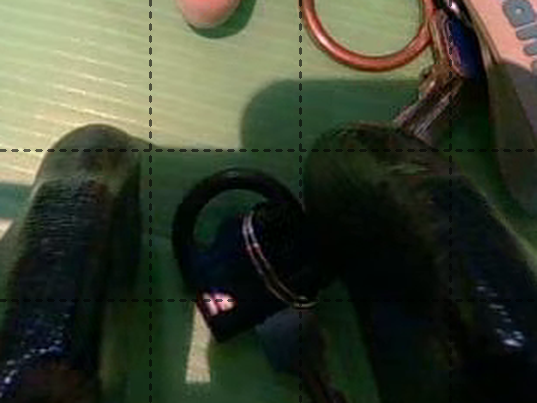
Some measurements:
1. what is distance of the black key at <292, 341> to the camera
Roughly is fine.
4 inches.
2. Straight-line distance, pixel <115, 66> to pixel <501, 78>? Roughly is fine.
2 inches.
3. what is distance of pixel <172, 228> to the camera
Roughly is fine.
4 inches.
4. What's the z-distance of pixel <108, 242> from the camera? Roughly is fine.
3 inches.
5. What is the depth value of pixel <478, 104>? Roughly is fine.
4 inches.
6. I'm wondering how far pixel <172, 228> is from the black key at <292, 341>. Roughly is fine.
1 inch.
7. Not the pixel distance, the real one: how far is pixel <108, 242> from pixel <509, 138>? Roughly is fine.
2 inches.
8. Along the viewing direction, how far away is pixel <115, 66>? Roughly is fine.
4 inches.
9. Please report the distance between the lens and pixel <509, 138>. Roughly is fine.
4 inches.
